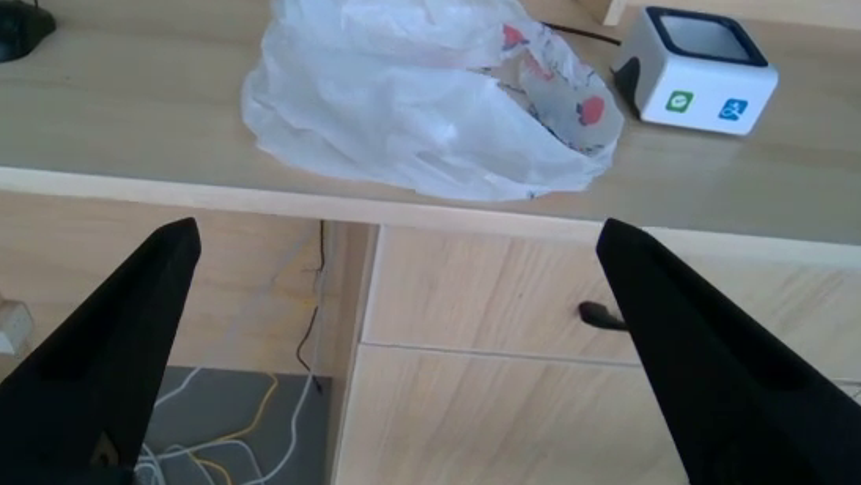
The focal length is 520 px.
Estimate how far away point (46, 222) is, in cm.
97.9
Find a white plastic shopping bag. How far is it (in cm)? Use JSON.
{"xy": [397, 90], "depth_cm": 26.5}
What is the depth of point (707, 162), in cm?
42.9
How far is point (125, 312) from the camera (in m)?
0.09
